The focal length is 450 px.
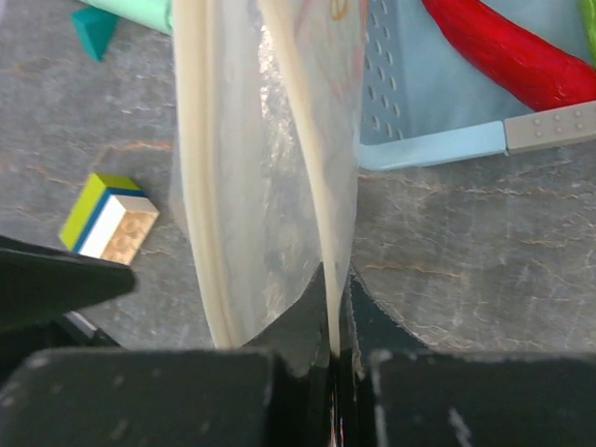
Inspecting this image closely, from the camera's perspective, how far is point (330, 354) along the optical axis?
75 mm

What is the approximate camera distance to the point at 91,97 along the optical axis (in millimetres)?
409

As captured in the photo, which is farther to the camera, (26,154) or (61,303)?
(26,154)

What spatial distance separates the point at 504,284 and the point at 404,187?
7.7 cm

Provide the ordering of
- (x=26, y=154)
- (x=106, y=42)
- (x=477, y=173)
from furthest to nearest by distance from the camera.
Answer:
(x=26, y=154)
(x=106, y=42)
(x=477, y=173)

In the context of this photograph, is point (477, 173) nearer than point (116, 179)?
Yes

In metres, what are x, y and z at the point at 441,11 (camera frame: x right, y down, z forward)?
(0.074, -0.110, 0.223)

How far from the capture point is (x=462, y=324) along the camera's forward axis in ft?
0.781

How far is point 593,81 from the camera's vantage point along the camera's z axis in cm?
18.6

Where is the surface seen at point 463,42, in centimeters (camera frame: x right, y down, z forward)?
(8.4, -9.2, 21.9)

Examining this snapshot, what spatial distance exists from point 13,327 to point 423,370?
19.8cm

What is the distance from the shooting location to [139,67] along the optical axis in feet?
1.242

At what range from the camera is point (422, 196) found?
9.91 inches

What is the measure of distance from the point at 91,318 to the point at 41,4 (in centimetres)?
30.5

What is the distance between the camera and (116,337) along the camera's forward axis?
382mm

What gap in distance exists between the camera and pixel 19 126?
1.525 ft

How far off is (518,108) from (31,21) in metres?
0.465

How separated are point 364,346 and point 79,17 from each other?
1.344 ft

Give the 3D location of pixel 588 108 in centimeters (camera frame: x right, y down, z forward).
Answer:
(9.6, -3.8, 13.8)

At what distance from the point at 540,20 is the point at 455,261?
135 millimetres

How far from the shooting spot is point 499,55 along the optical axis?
0.673ft

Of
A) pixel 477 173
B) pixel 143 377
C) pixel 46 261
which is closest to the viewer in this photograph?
pixel 143 377

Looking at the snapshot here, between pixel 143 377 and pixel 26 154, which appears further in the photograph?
pixel 26 154
